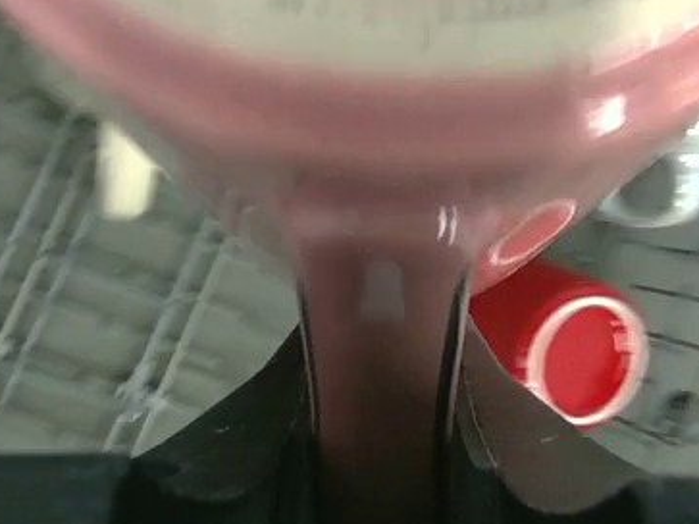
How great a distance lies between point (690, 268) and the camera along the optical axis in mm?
536

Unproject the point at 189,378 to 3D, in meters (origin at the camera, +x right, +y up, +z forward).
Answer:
(-0.088, -0.064, 0.424)

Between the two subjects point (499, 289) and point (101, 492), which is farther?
point (499, 289)

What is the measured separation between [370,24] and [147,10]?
0.02 metres

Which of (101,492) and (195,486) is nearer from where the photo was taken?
(101,492)

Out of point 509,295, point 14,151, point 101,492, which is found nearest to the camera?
point 101,492

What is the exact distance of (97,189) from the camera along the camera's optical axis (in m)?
0.39

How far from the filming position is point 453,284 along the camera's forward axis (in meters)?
0.10

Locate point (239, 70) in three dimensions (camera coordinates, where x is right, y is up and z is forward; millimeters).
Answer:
(-12, 21, 81)

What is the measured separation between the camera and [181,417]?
0.42m

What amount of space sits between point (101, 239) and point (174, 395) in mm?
95

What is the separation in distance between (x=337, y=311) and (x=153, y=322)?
33.3 centimetres

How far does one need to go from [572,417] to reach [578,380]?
20mm

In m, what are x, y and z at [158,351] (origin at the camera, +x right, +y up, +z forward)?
(-0.103, -0.048, 0.416)

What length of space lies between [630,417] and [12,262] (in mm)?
413

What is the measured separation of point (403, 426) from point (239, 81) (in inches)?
2.08

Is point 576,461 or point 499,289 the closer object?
point 576,461

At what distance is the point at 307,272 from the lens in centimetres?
9.5

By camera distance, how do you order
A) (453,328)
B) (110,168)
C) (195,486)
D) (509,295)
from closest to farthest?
(195,486) → (453,328) → (110,168) → (509,295)

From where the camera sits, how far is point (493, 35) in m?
0.08

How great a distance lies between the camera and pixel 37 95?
1.245 ft

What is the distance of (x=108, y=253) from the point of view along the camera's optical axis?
401 mm

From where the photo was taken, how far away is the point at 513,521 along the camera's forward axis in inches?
2.45
